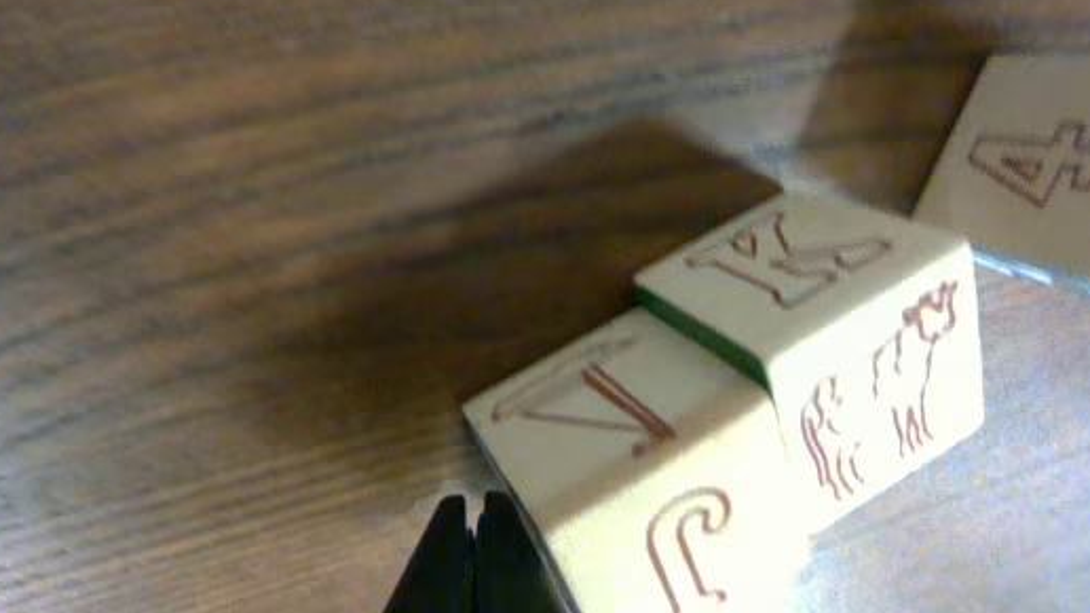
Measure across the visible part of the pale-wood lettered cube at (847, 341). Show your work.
True size ~ 4.2 cm
Endpoints: (761, 206), (925, 462)
Size in pixels = sqrt((925 - 761)**2 + (462 - 206)**2) = 304 px
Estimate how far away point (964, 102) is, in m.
0.113
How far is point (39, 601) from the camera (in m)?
0.089
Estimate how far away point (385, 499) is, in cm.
10.1
